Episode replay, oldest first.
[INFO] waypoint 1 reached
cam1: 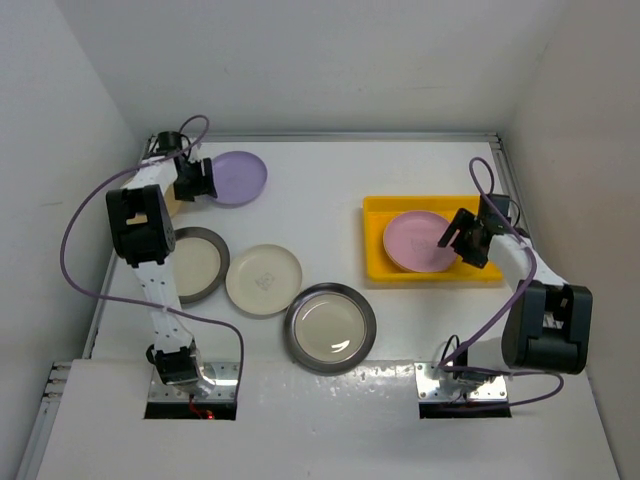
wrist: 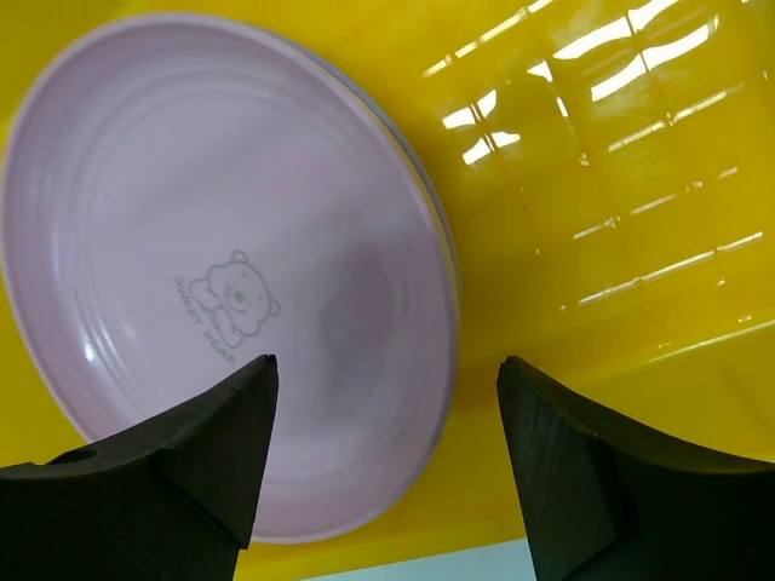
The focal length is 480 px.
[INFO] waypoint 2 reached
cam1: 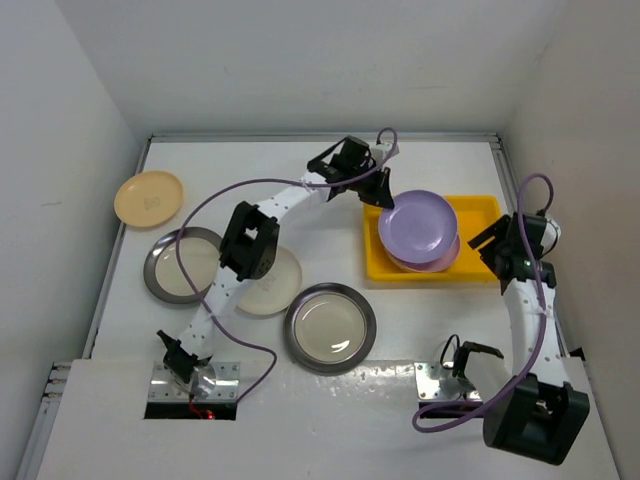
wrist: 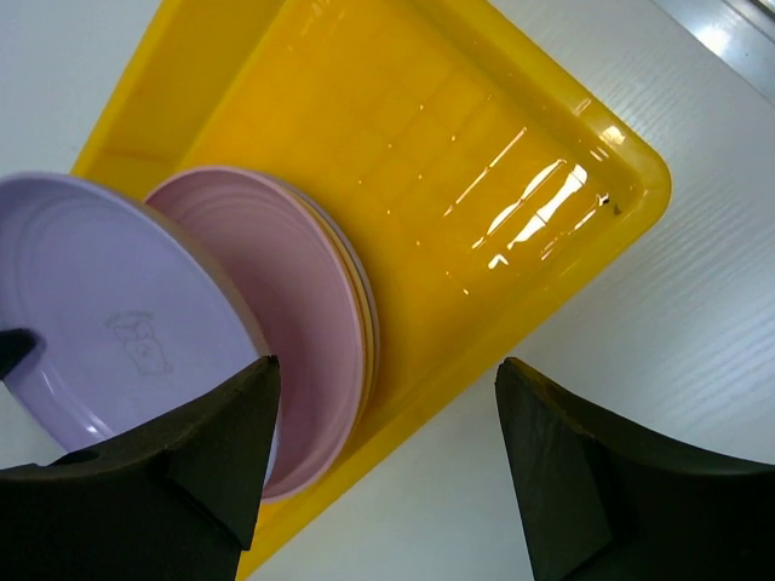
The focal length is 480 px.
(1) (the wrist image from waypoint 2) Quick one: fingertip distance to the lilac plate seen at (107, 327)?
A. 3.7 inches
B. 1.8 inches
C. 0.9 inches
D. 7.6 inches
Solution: D.
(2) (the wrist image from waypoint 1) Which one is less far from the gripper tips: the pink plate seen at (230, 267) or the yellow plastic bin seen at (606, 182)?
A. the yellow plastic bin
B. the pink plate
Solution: B.
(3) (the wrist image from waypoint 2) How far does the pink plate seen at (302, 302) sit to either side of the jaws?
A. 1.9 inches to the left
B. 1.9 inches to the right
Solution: A.
